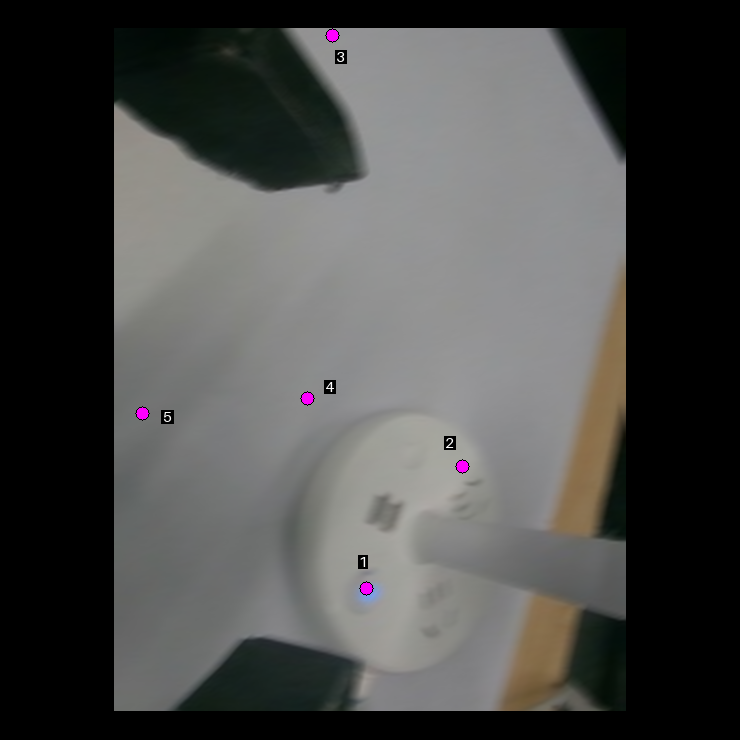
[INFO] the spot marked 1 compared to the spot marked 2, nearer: spot marked 1
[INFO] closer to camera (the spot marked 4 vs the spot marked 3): spot marked 4
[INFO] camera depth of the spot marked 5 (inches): 6.9
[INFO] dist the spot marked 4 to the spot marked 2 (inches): 3.4
